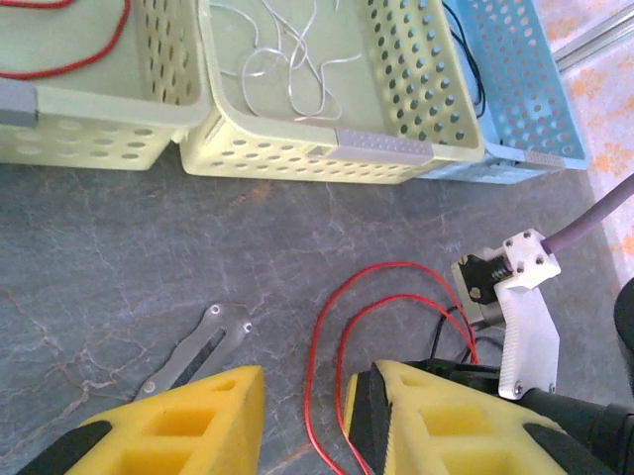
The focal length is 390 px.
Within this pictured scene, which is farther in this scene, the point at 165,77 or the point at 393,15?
the point at 393,15

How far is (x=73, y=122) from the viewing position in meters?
0.153

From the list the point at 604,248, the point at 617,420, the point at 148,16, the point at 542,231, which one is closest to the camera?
the point at 617,420

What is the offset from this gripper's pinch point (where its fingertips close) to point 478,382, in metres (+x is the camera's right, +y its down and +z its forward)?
(0.070, 0.027, 0.072)

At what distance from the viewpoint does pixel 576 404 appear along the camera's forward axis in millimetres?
161

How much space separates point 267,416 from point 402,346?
0.125 meters

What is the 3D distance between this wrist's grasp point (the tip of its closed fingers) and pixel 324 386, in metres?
0.176

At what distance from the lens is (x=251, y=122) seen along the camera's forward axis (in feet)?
0.575

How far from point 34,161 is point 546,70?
0.496 metres

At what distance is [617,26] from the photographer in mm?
610

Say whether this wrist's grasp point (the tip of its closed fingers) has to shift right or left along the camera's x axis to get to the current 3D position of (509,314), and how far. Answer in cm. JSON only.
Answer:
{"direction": "right", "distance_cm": 9.1}

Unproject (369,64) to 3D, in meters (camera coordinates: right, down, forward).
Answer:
(0.054, -0.164, 0.366)

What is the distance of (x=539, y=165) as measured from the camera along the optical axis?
0.345 metres

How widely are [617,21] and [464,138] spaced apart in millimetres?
549

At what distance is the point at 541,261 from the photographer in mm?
183

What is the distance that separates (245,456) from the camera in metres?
0.073

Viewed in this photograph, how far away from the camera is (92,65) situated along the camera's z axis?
0.225 m

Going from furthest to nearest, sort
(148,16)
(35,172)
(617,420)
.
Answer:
(148,16), (35,172), (617,420)

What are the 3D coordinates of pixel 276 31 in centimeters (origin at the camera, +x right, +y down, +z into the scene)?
(-2.8, -16.7, 31.2)

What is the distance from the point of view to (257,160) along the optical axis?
9.09 inches

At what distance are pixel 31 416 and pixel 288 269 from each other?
0.511 feet

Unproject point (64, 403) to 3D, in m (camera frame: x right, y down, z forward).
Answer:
(-0.115, 0.077, 0.180)

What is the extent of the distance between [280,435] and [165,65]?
220mm

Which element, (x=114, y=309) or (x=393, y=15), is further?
(x=393, y=15)

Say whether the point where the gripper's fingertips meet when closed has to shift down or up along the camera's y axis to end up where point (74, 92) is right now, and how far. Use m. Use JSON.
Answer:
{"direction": "up", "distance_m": 0.087}

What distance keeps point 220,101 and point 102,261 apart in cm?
10.7
